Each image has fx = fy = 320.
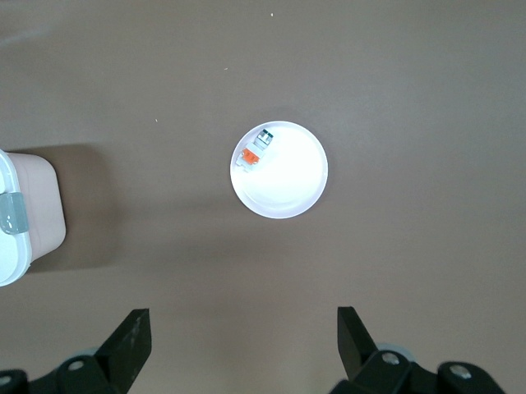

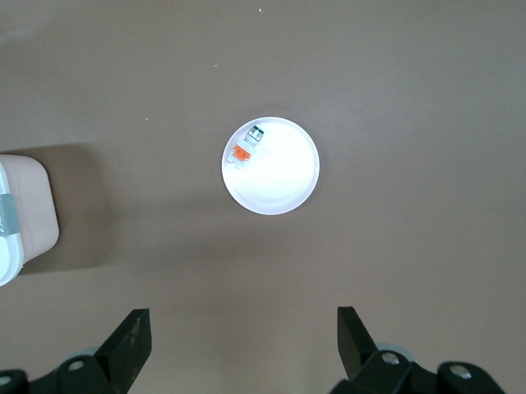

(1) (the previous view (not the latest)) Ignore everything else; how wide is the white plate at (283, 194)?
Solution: Maybe 185 millimeters.
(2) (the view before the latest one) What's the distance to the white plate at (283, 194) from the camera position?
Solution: The white plate at (283, 194) sits about 622 millimeters away.
